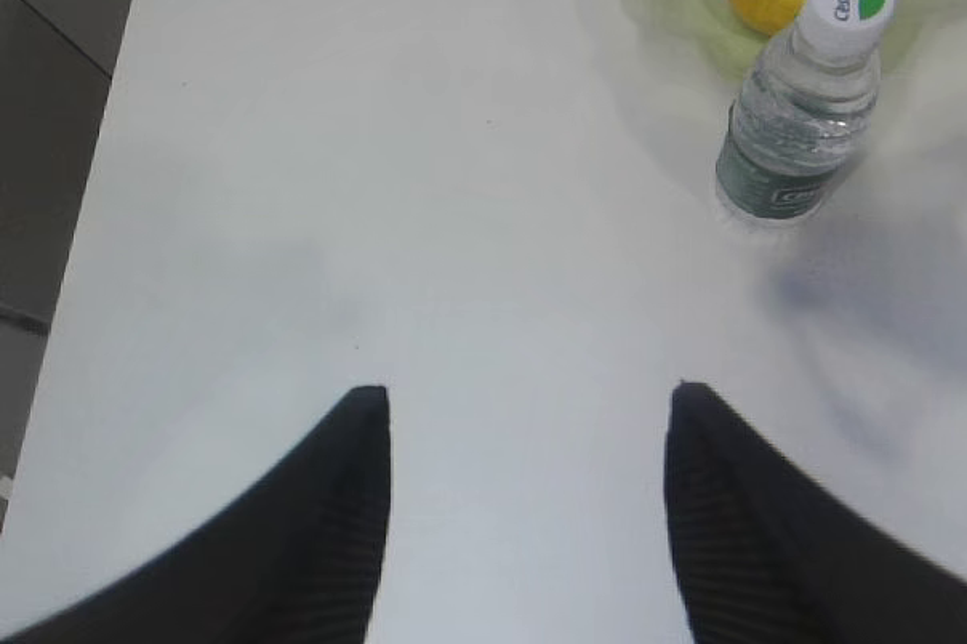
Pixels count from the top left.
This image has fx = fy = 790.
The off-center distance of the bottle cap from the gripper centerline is 12cm to the right.
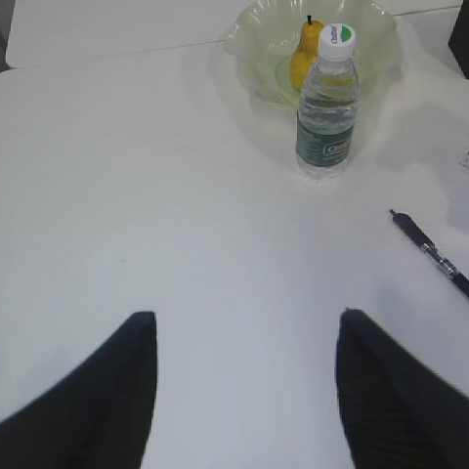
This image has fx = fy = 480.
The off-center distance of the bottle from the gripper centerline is 8cm to the right.
